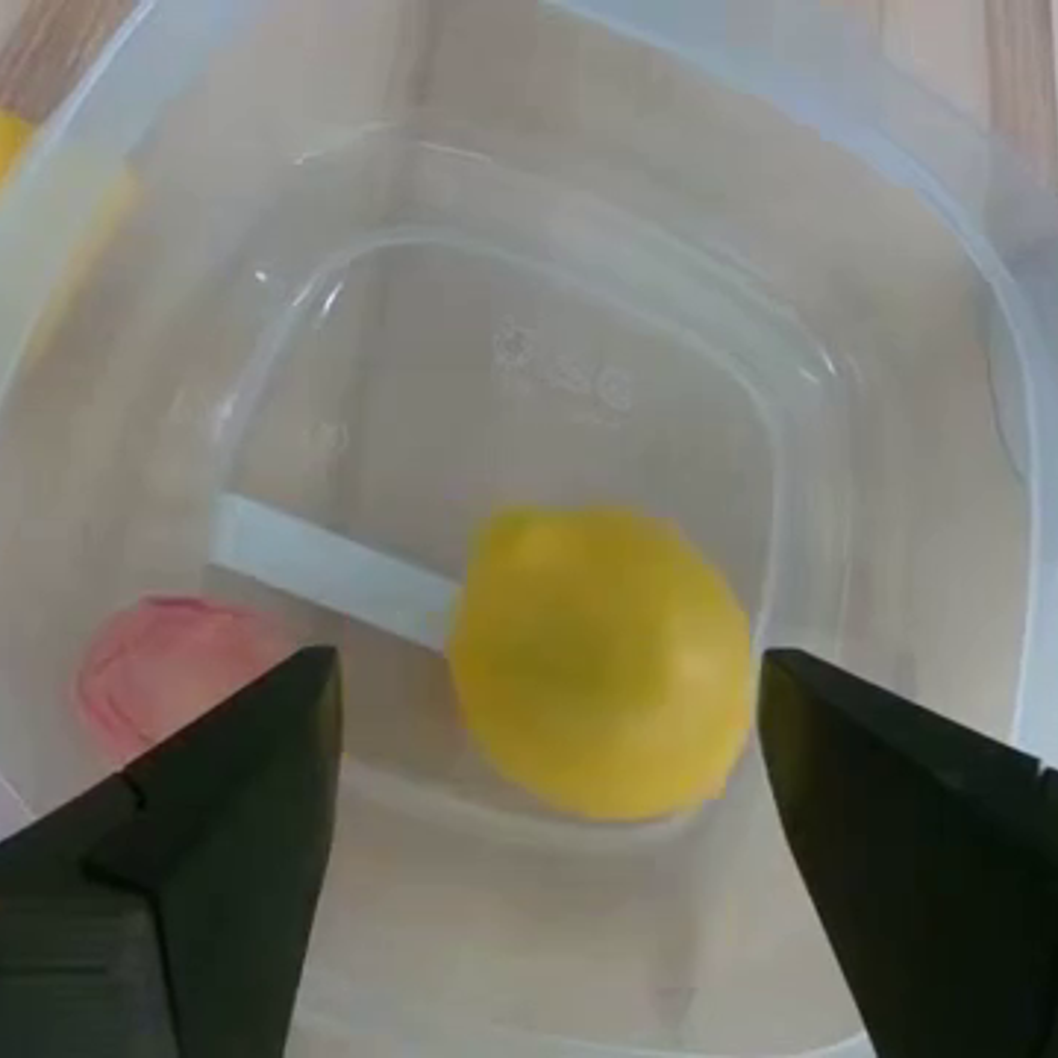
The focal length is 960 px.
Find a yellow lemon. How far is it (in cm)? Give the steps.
Pixel: (601, 653)
Edge pixels: (602, 506), (602, 821)
Apparent size = 821 - 506 = 315 px
Actual size ~ 4.7 cm
Depth = focal length * actual size / apparent size = 960 * 4.7 / 315 = 14.3 cm
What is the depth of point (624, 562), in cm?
14.0
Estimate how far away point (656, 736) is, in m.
0.14
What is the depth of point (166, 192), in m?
0.17
